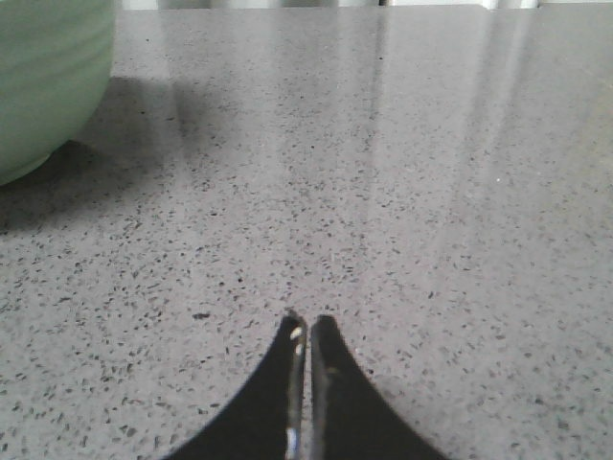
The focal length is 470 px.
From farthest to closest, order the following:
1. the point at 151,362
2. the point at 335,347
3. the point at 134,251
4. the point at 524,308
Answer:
the point at 134,251 → the point at 524,308 → the point at 151,362 → the point at 335,347

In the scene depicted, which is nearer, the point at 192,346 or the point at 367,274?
the point at 192,346

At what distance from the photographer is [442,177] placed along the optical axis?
0.839 feet

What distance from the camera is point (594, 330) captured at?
0.561 ft

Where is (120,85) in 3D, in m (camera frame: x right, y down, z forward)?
(-0.146, -0.103, 0.364)

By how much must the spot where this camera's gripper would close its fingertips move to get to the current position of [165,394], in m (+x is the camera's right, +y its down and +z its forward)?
(-0.046, 0.023, 0.032)

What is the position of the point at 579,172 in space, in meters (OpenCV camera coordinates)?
(0.148, -0.026, 0.260)

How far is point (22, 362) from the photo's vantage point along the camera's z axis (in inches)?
6.23

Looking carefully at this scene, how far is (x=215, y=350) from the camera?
163 mm

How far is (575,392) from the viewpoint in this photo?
5.93 inches

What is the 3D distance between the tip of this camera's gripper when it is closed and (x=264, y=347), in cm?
5.1

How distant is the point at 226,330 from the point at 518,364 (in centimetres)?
10.1

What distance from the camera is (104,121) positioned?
31.2 centimetres

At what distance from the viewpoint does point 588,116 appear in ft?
1.05

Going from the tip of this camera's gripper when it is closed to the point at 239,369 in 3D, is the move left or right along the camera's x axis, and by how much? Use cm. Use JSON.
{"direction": "left", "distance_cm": 2.4}

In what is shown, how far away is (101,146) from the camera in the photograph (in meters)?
0.28

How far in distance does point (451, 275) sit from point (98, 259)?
0.15 metres

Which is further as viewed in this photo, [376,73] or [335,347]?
[376,73]

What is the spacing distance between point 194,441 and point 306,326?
9.3 centimetres

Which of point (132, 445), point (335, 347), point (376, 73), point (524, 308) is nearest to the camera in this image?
point (335, 347)

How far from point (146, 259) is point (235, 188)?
0.07m

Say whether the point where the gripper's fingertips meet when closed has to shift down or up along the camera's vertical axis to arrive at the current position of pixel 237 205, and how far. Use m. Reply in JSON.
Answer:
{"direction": "up", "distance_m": 0.039}

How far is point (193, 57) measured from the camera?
0.42m

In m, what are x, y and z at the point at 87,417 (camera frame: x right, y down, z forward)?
(-0.067, 0.059, 0.142)

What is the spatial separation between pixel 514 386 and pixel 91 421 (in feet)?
0.43

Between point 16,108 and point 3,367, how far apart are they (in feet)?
0.35

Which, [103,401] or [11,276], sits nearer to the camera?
[103,401]
